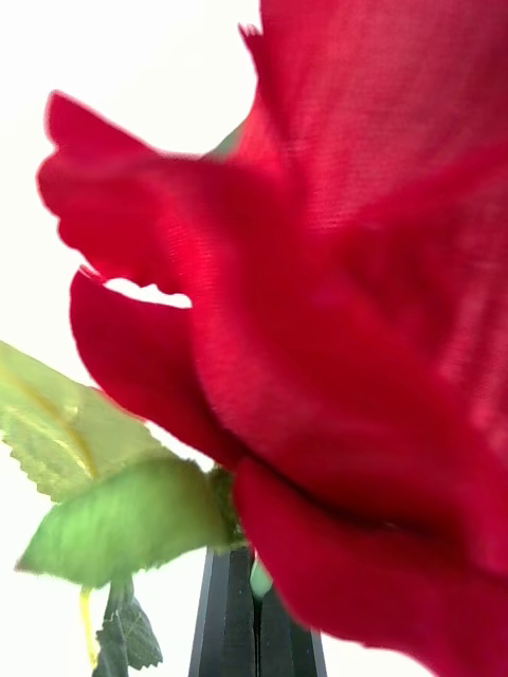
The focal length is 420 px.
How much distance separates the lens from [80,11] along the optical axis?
206 millimetres

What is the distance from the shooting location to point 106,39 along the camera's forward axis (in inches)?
8.22

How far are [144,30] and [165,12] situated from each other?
0.01 meters

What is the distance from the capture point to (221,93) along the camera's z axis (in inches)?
8.55

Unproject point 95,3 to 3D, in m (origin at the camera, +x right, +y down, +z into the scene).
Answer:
(-0.076, -0.168, 0.206)

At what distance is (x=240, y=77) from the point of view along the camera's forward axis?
0.22 metres

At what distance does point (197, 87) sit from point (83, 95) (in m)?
0.06

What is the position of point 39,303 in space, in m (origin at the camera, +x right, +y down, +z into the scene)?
(-0.116, -0.020, 0.230)

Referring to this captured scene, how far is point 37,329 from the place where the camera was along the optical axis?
0.762ft

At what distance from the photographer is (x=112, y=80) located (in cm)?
21.2

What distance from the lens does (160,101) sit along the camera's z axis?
8.49 inches

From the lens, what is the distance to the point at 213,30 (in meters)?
0.21

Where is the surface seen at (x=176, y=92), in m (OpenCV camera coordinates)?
(-0.038, -0.129, 0.216)

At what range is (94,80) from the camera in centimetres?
21.2
